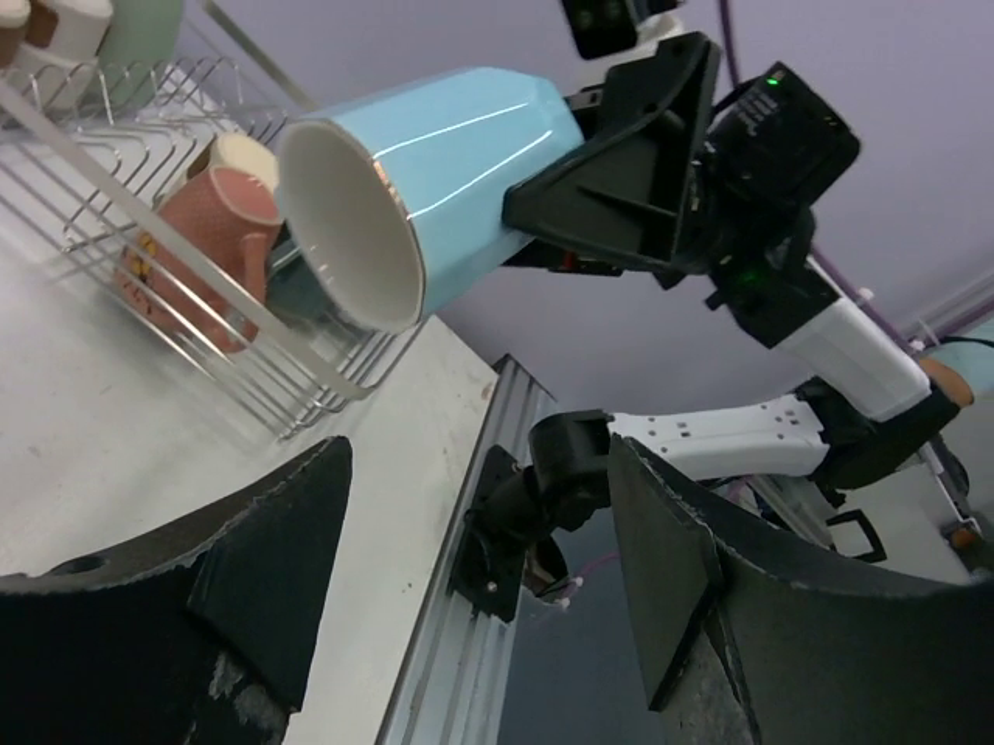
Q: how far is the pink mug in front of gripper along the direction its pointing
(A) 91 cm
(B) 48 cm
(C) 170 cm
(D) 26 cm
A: (D) 26 cm
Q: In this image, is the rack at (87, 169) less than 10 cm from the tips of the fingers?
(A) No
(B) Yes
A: (A) No
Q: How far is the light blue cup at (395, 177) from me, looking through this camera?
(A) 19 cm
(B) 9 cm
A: (A) 19 cm
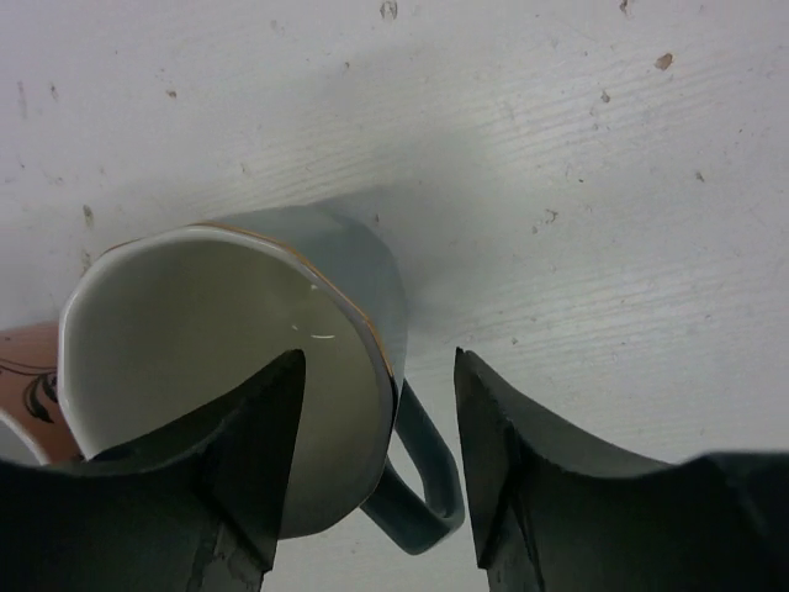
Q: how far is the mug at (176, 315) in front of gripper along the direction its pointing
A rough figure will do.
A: 1 cm.
